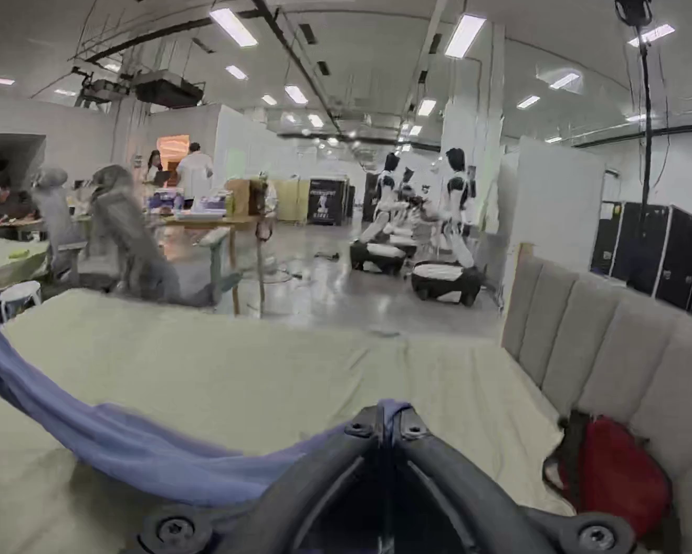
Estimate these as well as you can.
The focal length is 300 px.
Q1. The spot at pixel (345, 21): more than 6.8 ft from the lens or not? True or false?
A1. True

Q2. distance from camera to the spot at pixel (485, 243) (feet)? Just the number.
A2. 11.3

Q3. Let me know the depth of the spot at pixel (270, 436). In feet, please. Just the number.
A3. 1.7

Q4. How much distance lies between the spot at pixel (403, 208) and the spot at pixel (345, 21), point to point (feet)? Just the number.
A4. 17.0

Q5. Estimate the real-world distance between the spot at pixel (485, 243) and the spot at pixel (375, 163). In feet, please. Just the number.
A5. 17.5

